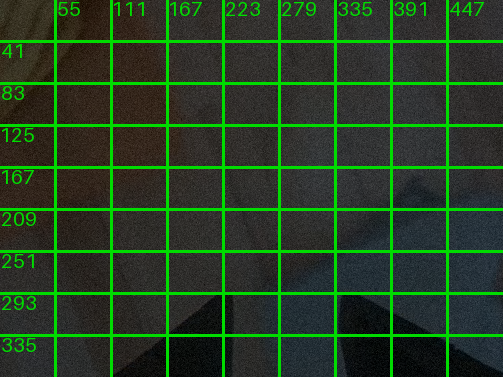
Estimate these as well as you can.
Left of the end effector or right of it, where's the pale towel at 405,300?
Right
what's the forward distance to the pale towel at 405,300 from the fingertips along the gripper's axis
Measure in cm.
10.4 cm
